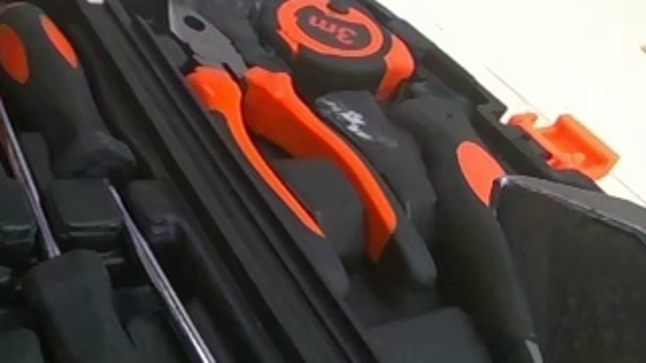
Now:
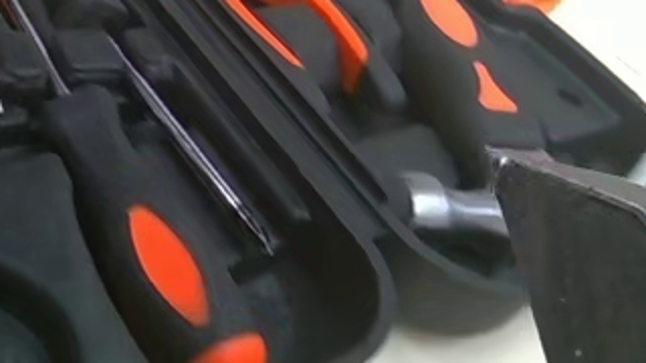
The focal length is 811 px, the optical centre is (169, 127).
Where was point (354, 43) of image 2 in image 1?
[382, 206]
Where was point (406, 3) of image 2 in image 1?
[443, 162]
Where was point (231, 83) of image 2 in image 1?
[239, 253]
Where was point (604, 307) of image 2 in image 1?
on the gripper
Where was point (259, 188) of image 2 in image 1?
out of view
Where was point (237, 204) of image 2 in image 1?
out of view
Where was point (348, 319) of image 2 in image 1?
out of view
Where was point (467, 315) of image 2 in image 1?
out of view
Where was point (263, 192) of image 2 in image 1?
out of view
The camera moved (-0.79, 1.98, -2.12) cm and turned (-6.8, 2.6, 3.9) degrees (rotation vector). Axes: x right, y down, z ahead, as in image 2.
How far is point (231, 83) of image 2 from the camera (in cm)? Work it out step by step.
In image 1: (239, 253)
Lens distortion: small
Without the rotation = (239, 253) rotated by (6.8, -2.6, -3.9) degrees = (207, 152)
Disparity in y = 152 - 83 = 69 px
Pixels from centre = 152 - 127 = 25 px
Depth = (focal length * move down - pixels from centre * move ahead) / disparity = (811 * 1.98 - 25 * (-2.12)) / 69 = (1605.78 - (-53)) / 69 = 1658.78 / 69 = 24.0 cm
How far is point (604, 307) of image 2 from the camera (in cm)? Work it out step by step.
In image 1: it moves with the camera, so can't triangulate
Depth: about 7.7 cm
